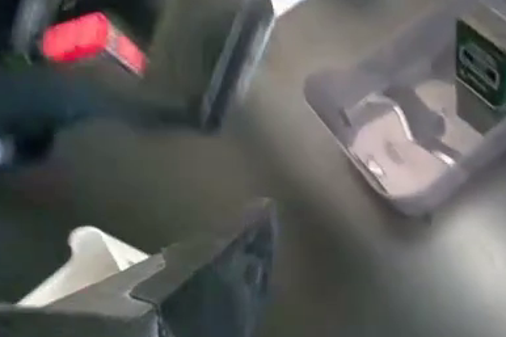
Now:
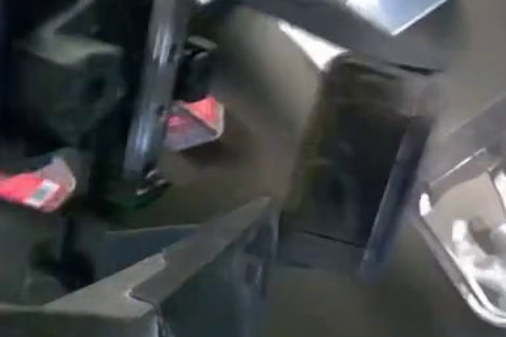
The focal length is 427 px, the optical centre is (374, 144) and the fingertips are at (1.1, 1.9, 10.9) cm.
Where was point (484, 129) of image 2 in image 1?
[391, 64]
